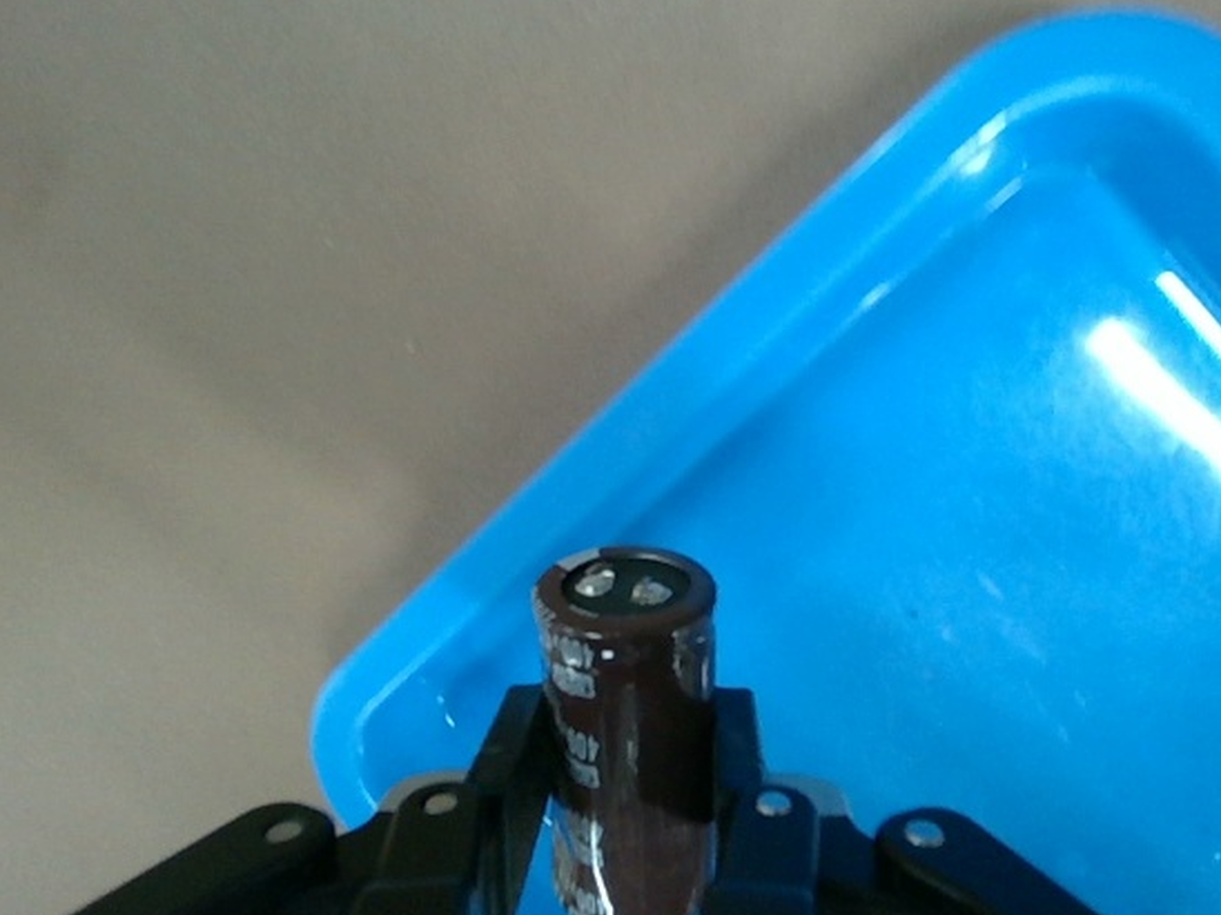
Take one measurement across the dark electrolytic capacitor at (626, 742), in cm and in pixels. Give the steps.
Real size ~ 2.5 cm
Opposite edges: (560, 742), (711, 742)
Size in the image = 711 - 560 = 151 px
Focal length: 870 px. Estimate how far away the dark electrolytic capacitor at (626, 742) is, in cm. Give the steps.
Depth = focal length * real size / size in the image = 870 * 2.5 / 151 = 14.4 cm
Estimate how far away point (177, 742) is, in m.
0.27
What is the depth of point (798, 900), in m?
0.09
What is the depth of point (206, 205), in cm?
22.0
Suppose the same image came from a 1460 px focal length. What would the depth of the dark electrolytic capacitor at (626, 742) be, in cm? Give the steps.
Depth = focal length * real size / size in the image = 1460 * 2.5 / 151 = 24.2 cm
